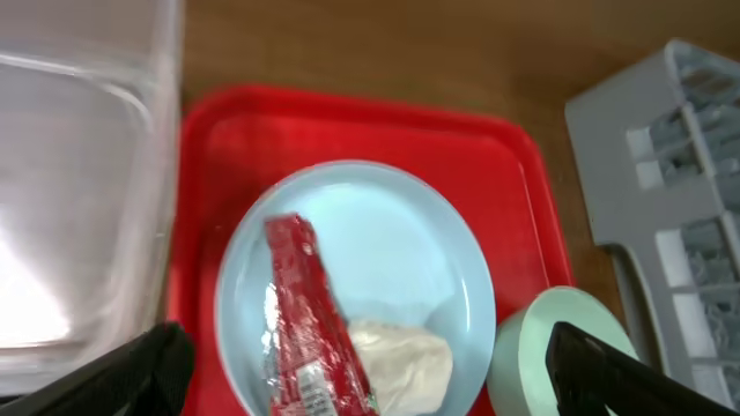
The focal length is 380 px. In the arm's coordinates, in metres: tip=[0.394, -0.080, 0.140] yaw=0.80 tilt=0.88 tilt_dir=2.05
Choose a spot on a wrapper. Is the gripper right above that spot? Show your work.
Wrapper: at (308, 324)
Going straight down, the gripper lands at: (286, 346)
Offset right in the picture ≈ 0.010 m
Offset up in the picture ≈ 0.011 m
Picture right, in the arm's axes = (cos(yaw), sin(yaw)) = (cos(0.80), sin(0.80)) = (0.697, 0.717)
Picture up, in the arm's axes = (-sin(yaw), cos(yaw)) = (-0.717, 0.697)
Move = offset right × picture right + offset up × picture up = 0.010 × (0.697, 0.717) + 0.011 × (-0.717, 0.697) = (-0.001, 0.015) m
Target = tip + move = (0.394, -0.080) + (-0.001, 0.015) = (0.393, -0.065) m
Distance to move = √((-0.001)² + 0.015²) = 0.015 m
Lined up (within 0.02 m)? 0.015 < 0.02, so yes
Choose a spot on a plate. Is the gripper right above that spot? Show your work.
Plate: at (393, 242)
Going straight down, the gripper lands at: (286, 346)
Offset right in the picture ≈ 0.072 m
Offset up in the picture ≈ 0.072 m
Picture right, in the arm's axes = (cos(yaw), sin(yaw)) = (cos(0.80), sin(0.80)) = (0.697, 0.717)
Picture up, in the arm's axes = (-sin(yaw), cos(yaw)) = (-0.717, 0.697)
Move = offset right × picture right + offset up × picture up = 0.072 × (0.697, 0.717) + 0.072 × (-0.717, 0.697) = (-0.001, 0.102) m
Target = tip + move = (0.394, -0.080) + (-0.001, 0.102) = (0.393, 0.022) m
Distance to move = √((-0.001)² + 0.102²) = 0.102 m
Lined up (within 0.02 m)? 0.102 ≥ 0.02, so no
